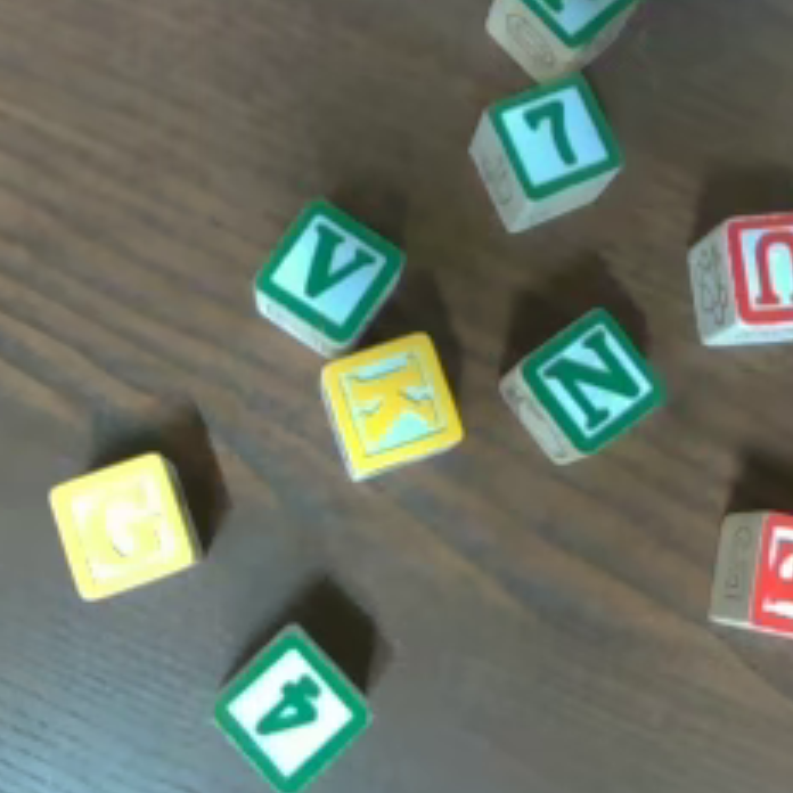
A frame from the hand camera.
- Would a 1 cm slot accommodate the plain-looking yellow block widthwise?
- No
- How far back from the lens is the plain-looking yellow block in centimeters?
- The plain-looking yellow block sits about 28.1 cm away.
